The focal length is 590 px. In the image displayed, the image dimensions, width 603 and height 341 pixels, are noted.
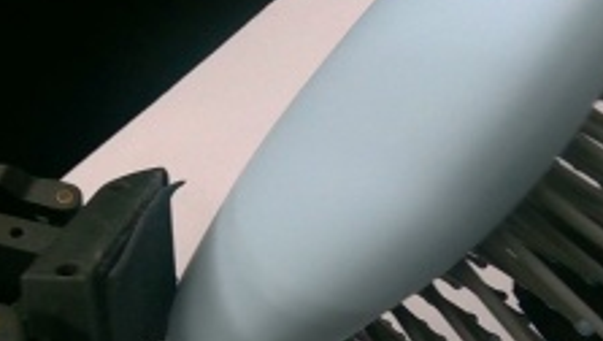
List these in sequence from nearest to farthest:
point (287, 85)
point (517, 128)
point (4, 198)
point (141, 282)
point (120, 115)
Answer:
1. point (517, 128)
2. point (141, 282)
3. point (4, 198)
4. point (287, 85)
5. point (120, 115)

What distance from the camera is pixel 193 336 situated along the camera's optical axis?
8.4cm

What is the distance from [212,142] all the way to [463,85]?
0.369 metres

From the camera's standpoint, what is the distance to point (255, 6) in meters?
1.341

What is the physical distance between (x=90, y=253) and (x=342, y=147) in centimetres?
3.6

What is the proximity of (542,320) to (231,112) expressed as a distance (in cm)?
37.1

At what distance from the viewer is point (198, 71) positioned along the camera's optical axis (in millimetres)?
526

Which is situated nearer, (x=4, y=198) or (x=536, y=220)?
(x=536, y=220)

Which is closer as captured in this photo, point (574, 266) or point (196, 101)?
point (574, 266)

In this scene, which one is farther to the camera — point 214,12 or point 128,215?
point 214,12

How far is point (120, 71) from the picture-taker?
115.7cm

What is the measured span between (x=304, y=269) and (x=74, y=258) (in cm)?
3.1

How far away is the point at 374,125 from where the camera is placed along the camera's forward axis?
2.64 inches

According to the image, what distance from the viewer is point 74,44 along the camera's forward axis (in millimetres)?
1088

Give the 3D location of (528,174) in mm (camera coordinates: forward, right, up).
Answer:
(64, 25, 0)

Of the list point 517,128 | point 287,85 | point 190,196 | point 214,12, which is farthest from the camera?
point 214,12

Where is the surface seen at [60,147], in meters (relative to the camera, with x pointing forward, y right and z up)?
(1.109, -0.456, 0.043)

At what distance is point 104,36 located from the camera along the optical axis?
1123 mm

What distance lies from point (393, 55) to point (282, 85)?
0.376 meters

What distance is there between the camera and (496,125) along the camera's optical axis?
0.201ft

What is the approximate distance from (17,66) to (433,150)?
43.66 inches

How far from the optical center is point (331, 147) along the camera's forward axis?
2.75 inches

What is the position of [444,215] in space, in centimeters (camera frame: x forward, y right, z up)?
(6.5, 1.6, -0.5)
